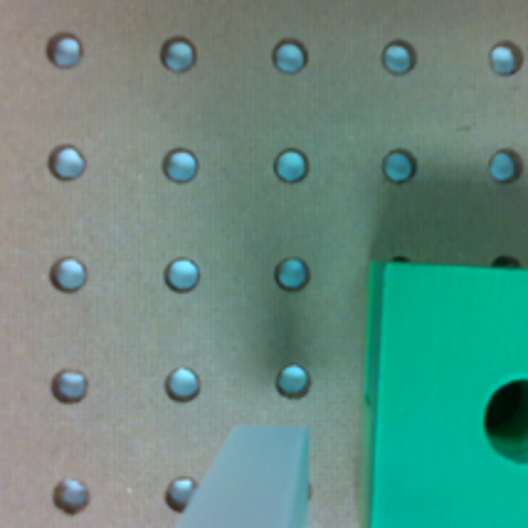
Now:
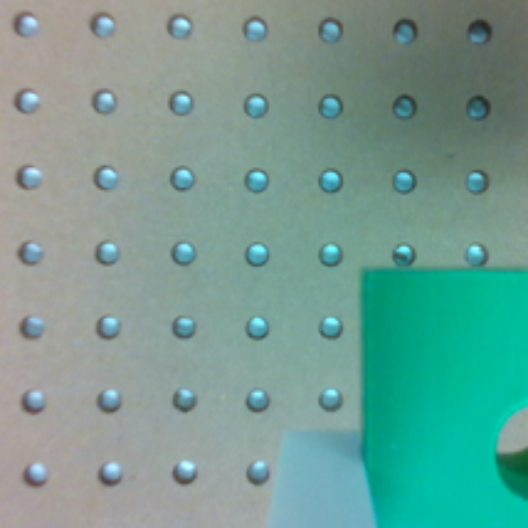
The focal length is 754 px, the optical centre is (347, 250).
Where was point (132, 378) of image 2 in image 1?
out of view
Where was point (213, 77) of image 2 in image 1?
[111, 9]
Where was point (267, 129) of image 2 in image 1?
[195, 88]
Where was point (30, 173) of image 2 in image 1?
out of view
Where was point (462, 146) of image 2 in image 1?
[483, 114]
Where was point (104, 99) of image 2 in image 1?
out of view
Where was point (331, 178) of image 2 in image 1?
[292, 162]
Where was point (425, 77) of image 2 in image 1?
[429, 11]
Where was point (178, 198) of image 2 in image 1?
[60, 192]
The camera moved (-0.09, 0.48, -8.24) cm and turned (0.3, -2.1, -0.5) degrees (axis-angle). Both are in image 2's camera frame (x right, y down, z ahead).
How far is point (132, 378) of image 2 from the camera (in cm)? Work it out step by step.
Match in image 1: out of view, so can't triangulate
Estimated depth ≈ 25.6 cm
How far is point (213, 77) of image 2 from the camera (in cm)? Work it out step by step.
Match in image 1: (111, 9)
Lens distortion: small
Corrected for the turn = (111, 9) rotated by (-0.3, 2.1, 0.5) degrees = (143, 14)
Parallax in x = 143 - 213 = -70 px
Pixels from centre = 143 - 347 = -204 px
Depth = (focal length × move right - pixels from centre × move ahead) / parallax = (754 × (-0.09) - (-204) × (-8.24)) / (-70) = (-67.86 - 1680.96) / (-70) = -1748.82 / (-70) = 25.0 cm
